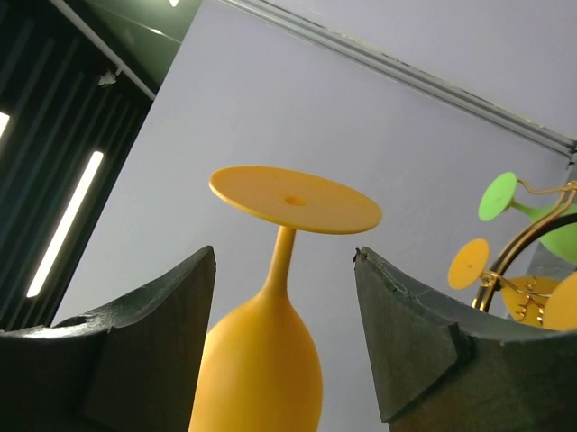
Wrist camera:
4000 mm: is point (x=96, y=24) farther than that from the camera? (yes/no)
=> no
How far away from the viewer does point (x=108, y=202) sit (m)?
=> about 0.834 m
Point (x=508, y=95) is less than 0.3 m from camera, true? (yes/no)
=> no
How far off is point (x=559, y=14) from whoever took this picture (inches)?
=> about 19.6 in
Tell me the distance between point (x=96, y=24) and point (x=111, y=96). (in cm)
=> about 54.6 cm
